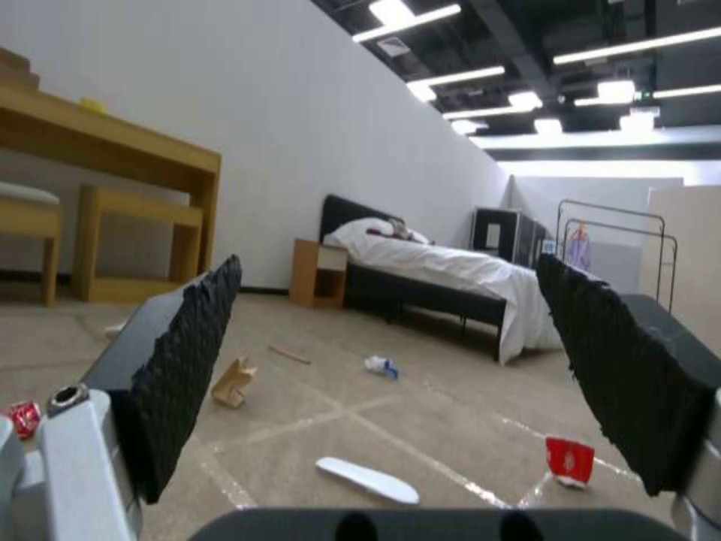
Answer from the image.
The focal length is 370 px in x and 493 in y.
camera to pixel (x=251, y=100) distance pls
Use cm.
298.4 centimeters from the camera.

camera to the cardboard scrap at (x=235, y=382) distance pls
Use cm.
112.6 centimeters from the camera.

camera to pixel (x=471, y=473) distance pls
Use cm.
102.2 centimeters from the camera.

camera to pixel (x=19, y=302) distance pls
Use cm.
170.0 centimeters from the camera.

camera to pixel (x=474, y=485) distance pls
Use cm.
96.7 centimeters from the camera.

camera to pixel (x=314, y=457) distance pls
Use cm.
95.4 centimeters from the camera.

